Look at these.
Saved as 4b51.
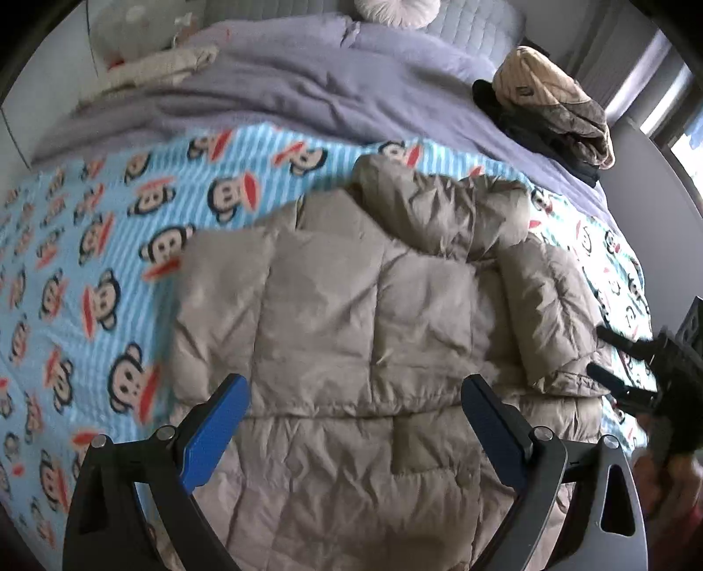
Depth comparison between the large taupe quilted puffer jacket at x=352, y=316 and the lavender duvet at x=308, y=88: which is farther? the lavender duvet
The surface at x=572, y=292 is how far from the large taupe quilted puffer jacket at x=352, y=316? approx. 257 millimeters
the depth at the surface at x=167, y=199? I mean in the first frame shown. approx. 282 millimeters
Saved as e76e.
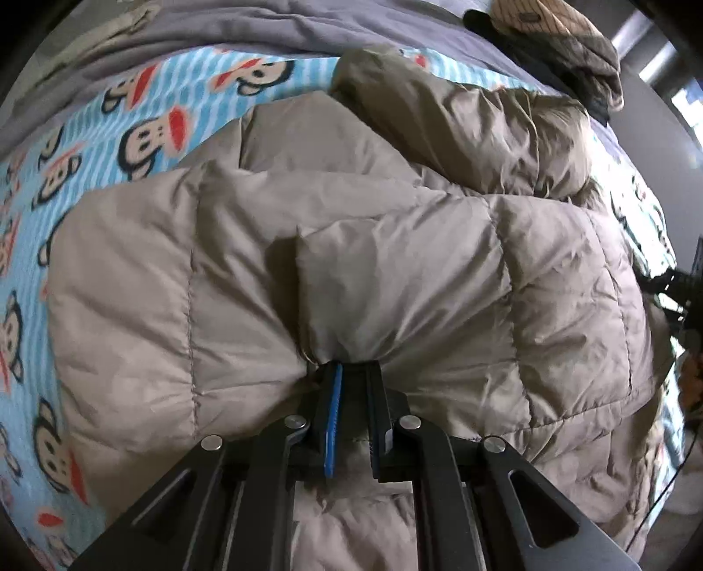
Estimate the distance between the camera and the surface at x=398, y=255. approx. 103 millimeters
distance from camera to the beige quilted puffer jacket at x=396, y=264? approx. 103 millimeters
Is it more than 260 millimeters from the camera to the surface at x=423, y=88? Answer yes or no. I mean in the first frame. yes
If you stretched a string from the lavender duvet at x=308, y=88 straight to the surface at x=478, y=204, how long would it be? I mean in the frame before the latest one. approx. 409 millimeters
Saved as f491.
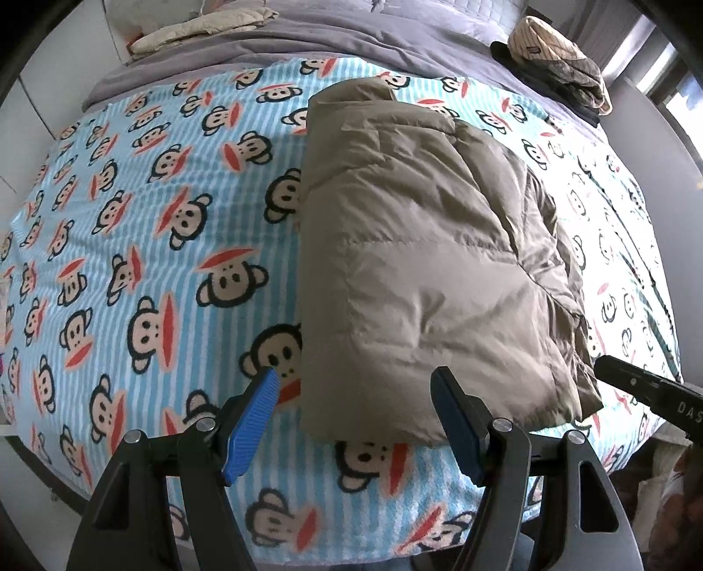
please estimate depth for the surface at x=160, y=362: approx. 212 millimeters
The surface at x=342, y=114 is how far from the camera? approx. 219 millimeters
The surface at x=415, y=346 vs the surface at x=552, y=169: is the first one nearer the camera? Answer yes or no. yes
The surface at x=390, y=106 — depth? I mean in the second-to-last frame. approx. 126 millimeters
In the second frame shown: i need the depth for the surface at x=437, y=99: approx. 117 millimeters
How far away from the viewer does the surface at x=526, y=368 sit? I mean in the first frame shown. approx. 231 millimeters
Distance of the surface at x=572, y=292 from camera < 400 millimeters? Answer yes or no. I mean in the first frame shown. yes
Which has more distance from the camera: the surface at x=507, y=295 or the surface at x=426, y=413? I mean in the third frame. the surface at x=507, y=295
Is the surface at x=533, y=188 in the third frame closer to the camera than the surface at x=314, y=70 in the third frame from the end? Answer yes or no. yes
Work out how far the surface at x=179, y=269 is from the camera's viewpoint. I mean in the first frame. approx. 224 millimeters
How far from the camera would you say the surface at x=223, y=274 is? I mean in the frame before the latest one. approx. 102 millimeters
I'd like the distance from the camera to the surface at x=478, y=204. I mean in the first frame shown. approx. 284 millimeters
